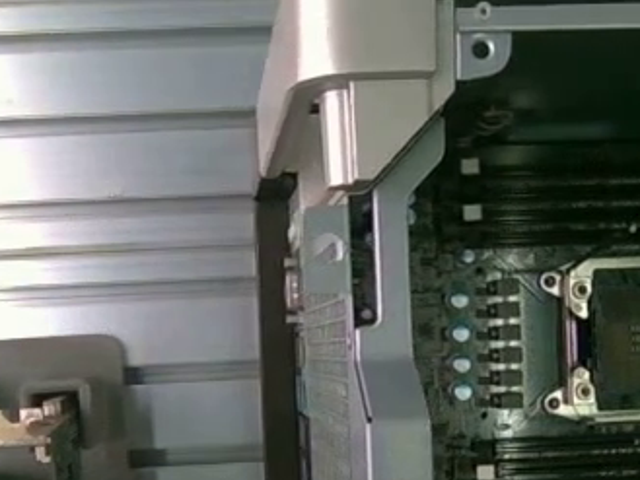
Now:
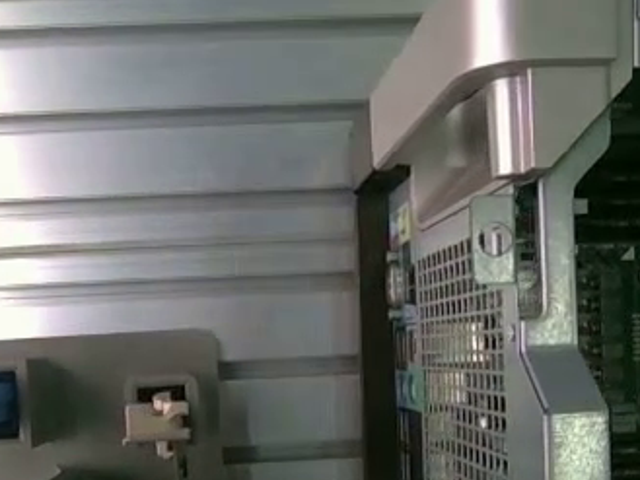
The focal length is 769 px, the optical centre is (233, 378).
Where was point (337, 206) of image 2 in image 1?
[242, 213]
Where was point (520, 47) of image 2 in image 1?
[341, 60]
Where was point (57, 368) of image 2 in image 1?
out of view
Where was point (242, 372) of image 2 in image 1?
[152, 376]
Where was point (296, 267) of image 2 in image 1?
[201, 272]
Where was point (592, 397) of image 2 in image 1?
[419, 405]
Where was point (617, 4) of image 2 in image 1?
[436, 18]
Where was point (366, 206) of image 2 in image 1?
[267, 212]
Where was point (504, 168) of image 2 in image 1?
[335, 179]
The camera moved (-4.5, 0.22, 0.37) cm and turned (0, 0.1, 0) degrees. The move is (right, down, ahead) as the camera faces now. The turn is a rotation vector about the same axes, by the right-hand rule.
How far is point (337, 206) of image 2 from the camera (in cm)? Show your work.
Match in image 1: (242, 213)
Lens distortion: small
With the camera's turn undone = (242, 213) rotated by (0, -0.1, 0) degrees = (241, 213)
Shift in x = 241 - 337 = -96 px
Pixels from centre = 241 - 233 = 8 px
Depth = (focal length * move right - pixels from centre * move ahead) / shift = (769 * (-4.5) - 8 * 0.37) / (-96) = (-3460.5 - 2.96) / (-96) = -3463.46 / (-96) = 36.1 cm
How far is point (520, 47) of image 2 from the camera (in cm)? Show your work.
Match in image 1: (341, 60)
Lens distortion: small
With the camera's turn undone = (341, 60) rotated by (0, -0.1, 0) degrees = (340, 60)
Shift in x = 340 - 520 = -180 px
Pixels from centre = 340 - 233 = 107 px
Depth = (focal length * move right - pixels from centre * move ahead) / shift = (769 * (-4.5) - 107 * 0.37) / (-180) = (-3460.5 - 39.59) / (-180) = -3500.09 / (-180) = 19.4 cm
